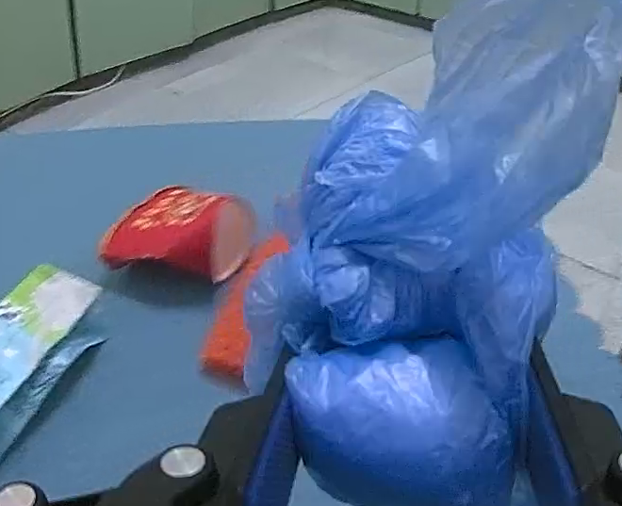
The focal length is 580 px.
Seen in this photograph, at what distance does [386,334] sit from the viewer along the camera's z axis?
0.335ft

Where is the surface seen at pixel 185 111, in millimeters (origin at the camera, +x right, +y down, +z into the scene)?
(-384, -411, 1668)

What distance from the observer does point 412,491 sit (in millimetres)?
92

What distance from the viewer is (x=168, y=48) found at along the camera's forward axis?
195.3 centimetres

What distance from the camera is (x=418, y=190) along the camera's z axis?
0.093m

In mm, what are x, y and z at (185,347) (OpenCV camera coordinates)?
(-71, 52, 315)

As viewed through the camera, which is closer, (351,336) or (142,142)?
(351,336)

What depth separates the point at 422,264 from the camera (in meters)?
0.097

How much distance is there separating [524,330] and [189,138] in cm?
44.1

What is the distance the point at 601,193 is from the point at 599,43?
4.848 ft

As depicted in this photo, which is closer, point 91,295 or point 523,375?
point 523,375

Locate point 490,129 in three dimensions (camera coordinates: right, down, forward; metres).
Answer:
(0.028, -0.020, 0.087)

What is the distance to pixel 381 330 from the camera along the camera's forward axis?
101mm

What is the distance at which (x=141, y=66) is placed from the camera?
1944 mm

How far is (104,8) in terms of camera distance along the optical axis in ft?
5.452

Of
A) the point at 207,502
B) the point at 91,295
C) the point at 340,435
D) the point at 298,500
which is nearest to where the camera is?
the point at 207,502

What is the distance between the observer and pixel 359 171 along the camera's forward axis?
10.8cm

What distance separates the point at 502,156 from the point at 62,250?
1.172 ft

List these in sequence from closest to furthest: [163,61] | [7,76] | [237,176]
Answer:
[237,176], [7,76], [163,61]

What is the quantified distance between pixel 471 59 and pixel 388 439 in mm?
65

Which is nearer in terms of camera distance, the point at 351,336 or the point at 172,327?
the point at 351,336
